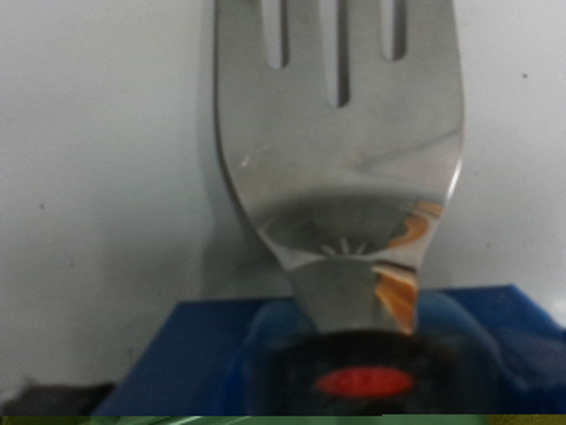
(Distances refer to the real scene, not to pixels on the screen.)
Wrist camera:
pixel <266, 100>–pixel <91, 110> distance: 0.033 m
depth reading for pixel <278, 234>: 0.087 m
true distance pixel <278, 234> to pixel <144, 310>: 0.028 m
